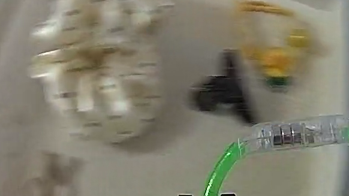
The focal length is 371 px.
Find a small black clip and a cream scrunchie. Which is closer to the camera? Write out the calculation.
Small black clip: pixel (224, 88), depth ~ 20.1 cm
Cream scrunchie: pixel (102, 55), depth ~ 18.0 cm
Compare the depths: 18.0 < 20.1
Closer to the camera: cream scrunchie
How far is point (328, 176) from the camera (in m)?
0.199
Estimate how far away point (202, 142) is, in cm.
20.4
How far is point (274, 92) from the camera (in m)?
0.222
